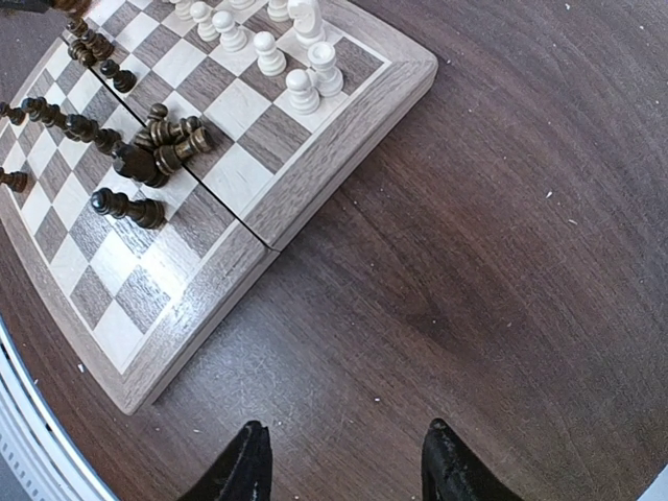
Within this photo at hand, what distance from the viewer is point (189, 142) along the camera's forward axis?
0.170 meters

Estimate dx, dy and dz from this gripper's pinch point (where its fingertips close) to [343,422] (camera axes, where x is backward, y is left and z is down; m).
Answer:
(-0.098, -0.001, 0.047)

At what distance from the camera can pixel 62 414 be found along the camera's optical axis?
20.5 cm

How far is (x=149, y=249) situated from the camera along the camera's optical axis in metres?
0.181

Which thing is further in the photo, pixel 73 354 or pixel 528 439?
pixel 73 354

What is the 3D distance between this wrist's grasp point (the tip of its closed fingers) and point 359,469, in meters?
0.124

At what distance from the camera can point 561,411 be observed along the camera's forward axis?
179 millimetres

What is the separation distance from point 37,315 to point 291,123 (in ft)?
0.838

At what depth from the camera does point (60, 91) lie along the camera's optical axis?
7.85 inches

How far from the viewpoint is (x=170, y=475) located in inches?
7.68

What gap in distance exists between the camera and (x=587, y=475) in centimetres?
17.2

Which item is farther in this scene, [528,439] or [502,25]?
[502,25]

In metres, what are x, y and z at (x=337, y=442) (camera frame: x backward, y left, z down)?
(-0.190, 0.001, 0.115)

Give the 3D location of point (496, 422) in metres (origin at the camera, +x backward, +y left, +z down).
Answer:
(-0.183, -0.095, 0.105)

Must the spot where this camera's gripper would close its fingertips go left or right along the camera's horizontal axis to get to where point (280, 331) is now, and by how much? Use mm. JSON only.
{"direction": "left", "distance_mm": 35}

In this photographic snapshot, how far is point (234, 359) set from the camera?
0.650ft

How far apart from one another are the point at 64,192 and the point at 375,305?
0.723ft

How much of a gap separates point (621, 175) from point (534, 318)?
12.1 cm

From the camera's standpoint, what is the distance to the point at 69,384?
0.677 feet

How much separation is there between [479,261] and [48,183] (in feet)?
0.968

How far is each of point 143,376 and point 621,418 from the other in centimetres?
31.6

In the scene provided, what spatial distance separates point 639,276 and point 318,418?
0.232 metres

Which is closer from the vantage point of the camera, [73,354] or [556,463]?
[556,463]

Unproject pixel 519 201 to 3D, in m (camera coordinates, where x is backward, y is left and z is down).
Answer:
(-0.192, -0.108, -0.028)

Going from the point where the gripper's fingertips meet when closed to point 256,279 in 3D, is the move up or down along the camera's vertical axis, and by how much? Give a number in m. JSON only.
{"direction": "up", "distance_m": 0.037}
